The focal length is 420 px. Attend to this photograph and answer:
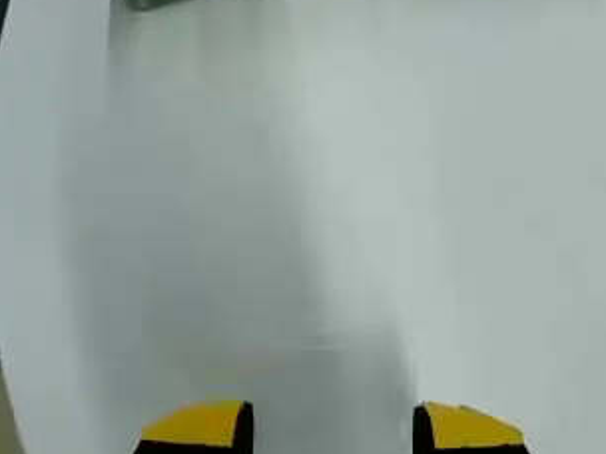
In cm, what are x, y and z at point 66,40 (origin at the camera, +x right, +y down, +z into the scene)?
(-11.1, -8.4, 15.9)

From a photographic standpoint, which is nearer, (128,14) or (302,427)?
(302,427)

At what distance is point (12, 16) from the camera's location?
0.539 feet

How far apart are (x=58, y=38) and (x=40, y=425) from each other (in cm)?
16.8

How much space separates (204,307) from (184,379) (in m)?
0.026

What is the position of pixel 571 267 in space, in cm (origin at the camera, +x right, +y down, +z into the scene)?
(10.1, 1.6, 13.6)

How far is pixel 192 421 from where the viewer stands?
0.091 m

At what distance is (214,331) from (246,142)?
0.067m

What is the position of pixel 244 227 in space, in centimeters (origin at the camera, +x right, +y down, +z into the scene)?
(-2.0, 0.0, 14.2)

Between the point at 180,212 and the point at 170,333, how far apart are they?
4.2 cm

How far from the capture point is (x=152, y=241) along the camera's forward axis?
142 millimetres

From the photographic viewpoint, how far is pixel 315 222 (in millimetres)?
142

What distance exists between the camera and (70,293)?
140 millimetres

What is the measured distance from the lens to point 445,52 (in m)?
0.152

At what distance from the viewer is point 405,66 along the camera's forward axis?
0.497ft

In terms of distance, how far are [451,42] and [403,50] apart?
0.022m

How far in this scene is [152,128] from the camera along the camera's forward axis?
0.491 ft

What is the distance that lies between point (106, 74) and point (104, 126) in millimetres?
24

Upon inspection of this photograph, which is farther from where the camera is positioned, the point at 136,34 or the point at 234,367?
the point at 136,34

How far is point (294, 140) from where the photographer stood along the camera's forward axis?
147mm
